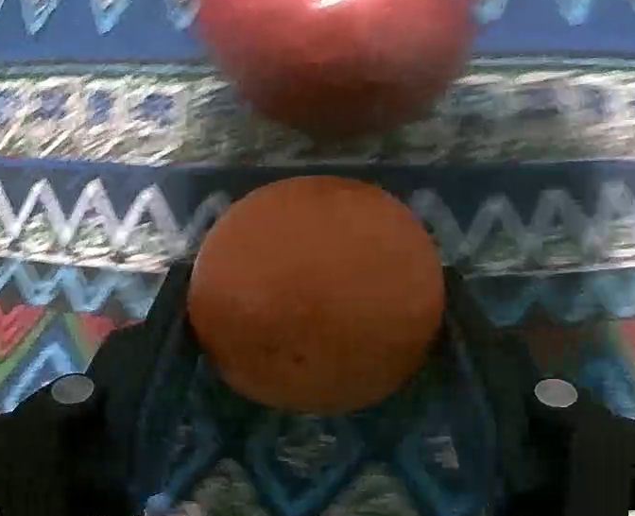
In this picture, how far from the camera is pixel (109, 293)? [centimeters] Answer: 15.2 cm.
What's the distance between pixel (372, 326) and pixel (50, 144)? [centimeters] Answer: 11.9 cm.
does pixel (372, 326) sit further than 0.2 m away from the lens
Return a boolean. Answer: False
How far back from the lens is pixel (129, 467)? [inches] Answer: 2.7 in.
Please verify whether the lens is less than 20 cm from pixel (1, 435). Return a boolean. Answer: True
